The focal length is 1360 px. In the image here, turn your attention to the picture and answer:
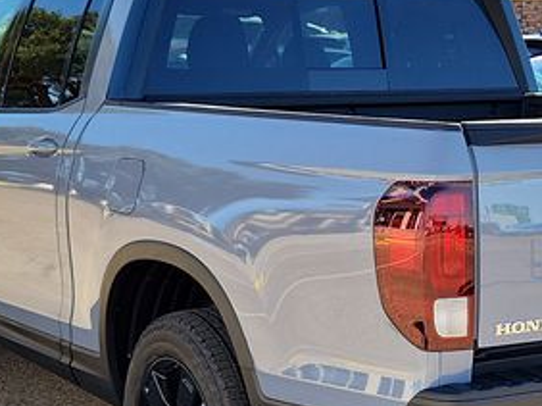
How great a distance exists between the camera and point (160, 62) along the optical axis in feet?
15.9

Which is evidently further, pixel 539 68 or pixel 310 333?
pixel 539 68

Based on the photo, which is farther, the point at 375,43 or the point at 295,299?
the point at 375,43

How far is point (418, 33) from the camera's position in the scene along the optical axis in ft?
17.7

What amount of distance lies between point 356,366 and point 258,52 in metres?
1.86

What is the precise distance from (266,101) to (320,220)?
152 cm

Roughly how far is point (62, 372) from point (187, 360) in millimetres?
1136

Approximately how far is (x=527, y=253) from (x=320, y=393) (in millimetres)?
669

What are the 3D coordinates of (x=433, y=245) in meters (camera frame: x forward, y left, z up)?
(3.29, -0.39, -0.10)

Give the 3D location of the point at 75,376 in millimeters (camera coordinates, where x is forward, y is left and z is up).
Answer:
(4928, 698, -621)

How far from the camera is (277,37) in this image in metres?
5.08

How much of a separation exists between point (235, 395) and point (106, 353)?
2.89 ft

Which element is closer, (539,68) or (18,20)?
(18,20)

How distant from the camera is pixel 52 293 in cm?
495

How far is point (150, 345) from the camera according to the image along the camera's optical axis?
4246 mm

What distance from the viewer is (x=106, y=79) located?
188 inches

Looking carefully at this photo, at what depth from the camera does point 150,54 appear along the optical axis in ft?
15.8

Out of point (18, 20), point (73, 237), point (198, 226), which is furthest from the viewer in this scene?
point (18, 20)

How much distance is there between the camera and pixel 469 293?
331 centimetres

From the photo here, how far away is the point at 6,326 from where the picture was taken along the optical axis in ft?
17.6

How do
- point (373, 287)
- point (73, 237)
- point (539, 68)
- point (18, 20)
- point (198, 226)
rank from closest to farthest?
1. point (373, 287)
2. point (198, 226)
3. point (73, 237)
4. point (18, 20)
5. point (539, 68)

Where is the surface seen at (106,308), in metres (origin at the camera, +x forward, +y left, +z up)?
(4.59, 0.55, -0.35)

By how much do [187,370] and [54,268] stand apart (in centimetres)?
100
